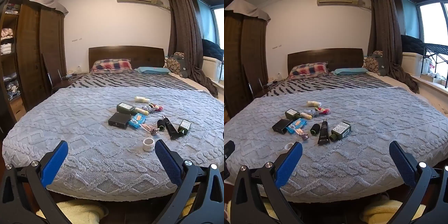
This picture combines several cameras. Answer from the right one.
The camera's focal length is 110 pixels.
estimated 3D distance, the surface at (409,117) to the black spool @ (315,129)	17.2 in.
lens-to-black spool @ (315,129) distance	14.5 in.
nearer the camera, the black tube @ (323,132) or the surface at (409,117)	The black tube @ (323,132).
